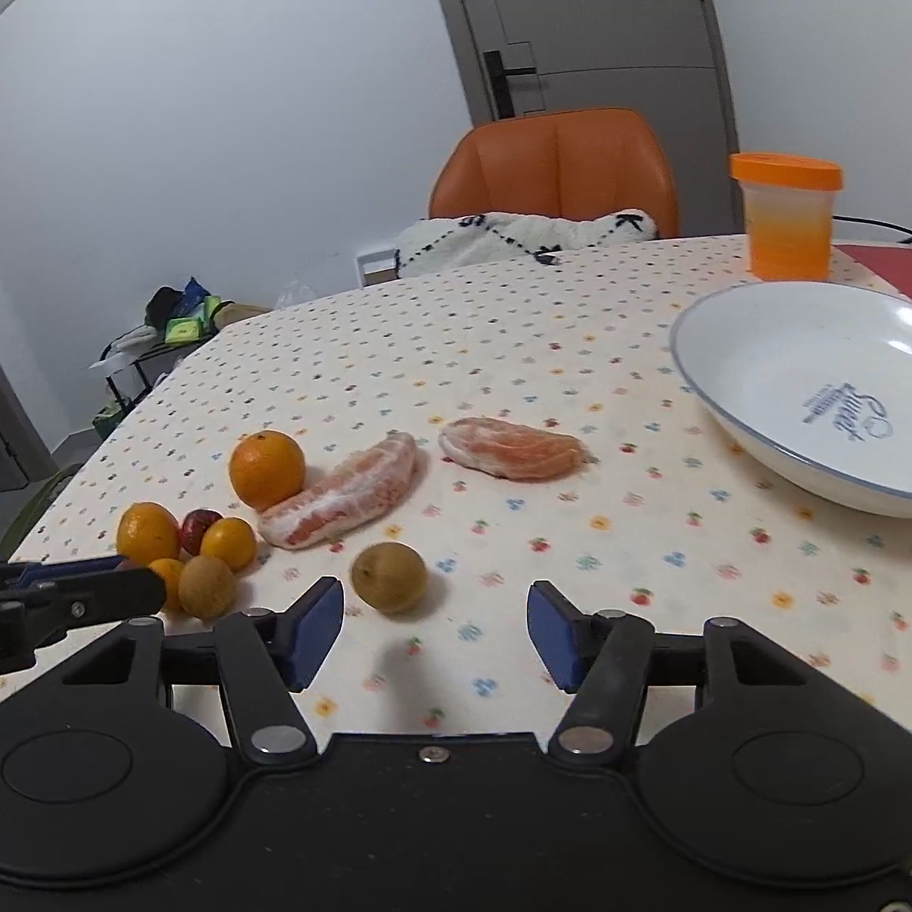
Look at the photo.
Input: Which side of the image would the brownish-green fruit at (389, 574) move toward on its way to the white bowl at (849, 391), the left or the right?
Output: right
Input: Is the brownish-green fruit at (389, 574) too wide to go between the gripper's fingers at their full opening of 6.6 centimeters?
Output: No.
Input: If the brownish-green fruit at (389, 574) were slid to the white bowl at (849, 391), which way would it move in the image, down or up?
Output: up
